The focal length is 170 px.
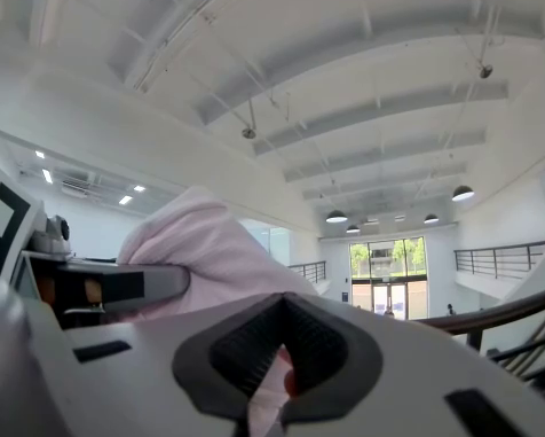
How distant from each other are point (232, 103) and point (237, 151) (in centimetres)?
119.0

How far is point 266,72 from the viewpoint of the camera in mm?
1936

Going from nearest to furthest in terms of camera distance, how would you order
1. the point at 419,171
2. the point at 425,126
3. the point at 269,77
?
the point at 269,77
the point at 425,126
the point at 419,171

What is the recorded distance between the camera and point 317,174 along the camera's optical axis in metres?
4.554

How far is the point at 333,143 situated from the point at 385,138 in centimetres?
121.2

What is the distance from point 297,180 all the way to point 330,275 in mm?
4103

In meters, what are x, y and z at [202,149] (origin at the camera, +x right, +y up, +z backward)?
(-1.280, 1.213, -2.857)

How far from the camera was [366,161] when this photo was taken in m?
3.817

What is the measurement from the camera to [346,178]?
4.793 meters

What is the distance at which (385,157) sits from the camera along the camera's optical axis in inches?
140.02

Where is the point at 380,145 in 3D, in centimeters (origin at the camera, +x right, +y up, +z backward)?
(250.2, 168.2, -334.1)

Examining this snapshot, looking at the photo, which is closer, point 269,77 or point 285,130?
point 269,77

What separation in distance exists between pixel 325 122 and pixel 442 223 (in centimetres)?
577.2

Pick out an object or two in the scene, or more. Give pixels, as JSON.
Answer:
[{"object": "thin pink strip", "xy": [267, 398]}]

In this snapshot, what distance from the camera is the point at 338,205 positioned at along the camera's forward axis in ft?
20.282

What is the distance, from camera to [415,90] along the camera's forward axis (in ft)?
6.132

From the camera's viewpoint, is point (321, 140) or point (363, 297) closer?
point (321, 140)

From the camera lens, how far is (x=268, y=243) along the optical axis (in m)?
6.004
